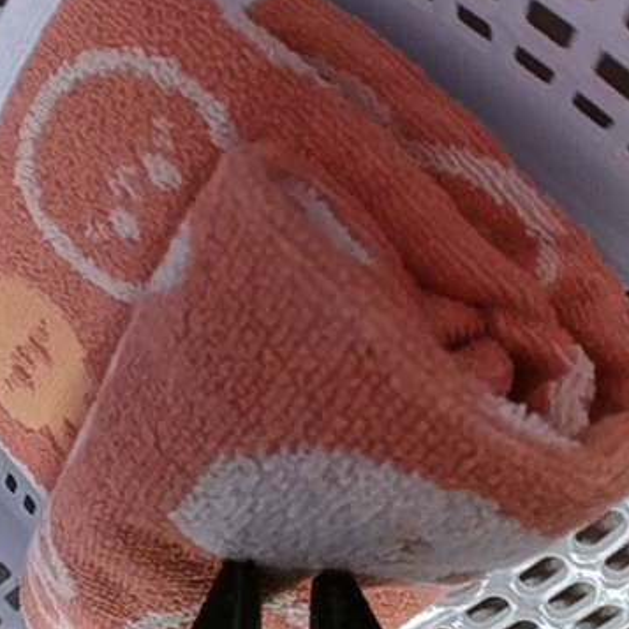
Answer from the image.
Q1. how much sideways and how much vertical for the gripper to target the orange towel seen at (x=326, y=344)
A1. right: 0.4 cm and up: 5.2 cm

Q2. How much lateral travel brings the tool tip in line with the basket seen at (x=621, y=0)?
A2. right: 3.1 cm

